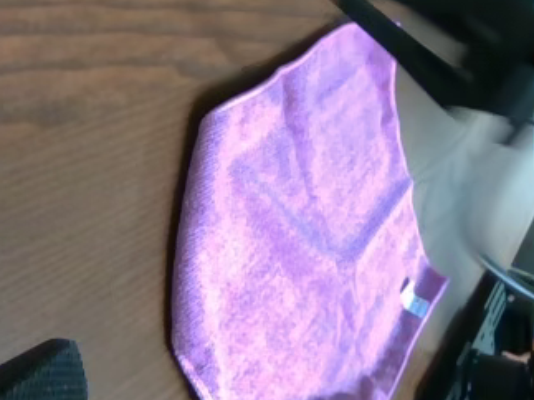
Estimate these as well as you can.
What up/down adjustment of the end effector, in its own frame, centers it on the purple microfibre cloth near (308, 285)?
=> down 169mm
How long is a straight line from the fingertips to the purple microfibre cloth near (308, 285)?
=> 297mm
